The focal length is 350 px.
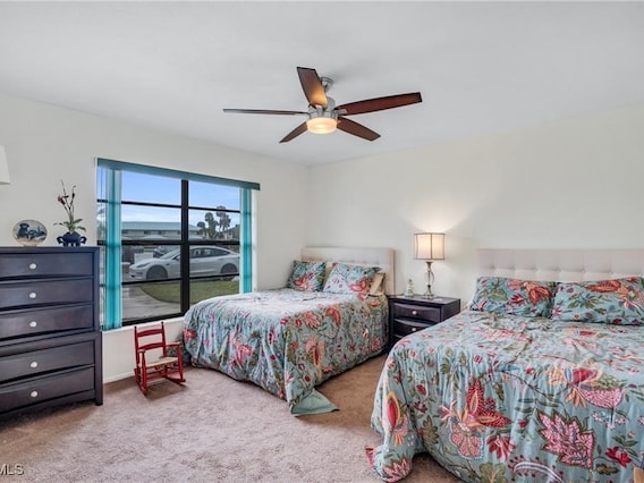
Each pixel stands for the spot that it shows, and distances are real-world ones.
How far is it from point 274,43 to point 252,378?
2.68 m

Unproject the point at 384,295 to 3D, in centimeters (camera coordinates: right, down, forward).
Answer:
(77, 66, 438)

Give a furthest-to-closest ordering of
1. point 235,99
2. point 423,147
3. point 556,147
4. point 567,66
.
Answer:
point 423,147 > point 556,147 > point 235,99 > point 567,66

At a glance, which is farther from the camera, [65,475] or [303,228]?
[303,228]

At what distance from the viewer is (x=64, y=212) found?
120 inches

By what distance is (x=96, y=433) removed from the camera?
235 centimetres

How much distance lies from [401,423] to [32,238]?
3.06 metres

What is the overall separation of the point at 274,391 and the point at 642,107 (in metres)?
3.95

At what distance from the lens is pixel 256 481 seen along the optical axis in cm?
193

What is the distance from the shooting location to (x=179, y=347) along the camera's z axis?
12.1ft

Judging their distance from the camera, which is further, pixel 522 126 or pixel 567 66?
pixel 522 126

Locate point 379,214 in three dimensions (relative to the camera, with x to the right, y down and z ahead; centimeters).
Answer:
(75, -35, 470)

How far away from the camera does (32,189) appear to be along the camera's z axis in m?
2.87

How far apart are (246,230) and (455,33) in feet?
10.9

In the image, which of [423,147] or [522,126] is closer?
[522,126]

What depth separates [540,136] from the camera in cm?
357

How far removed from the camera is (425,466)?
2118mm

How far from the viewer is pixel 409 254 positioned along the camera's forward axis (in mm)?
4449

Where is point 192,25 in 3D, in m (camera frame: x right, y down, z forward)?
(-0.71, -1.17, 1.89)

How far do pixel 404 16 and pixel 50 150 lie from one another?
3.03m

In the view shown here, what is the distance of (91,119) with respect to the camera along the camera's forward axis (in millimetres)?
3201

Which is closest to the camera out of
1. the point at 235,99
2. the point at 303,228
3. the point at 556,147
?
the point at 235,99

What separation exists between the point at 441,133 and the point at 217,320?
306cm
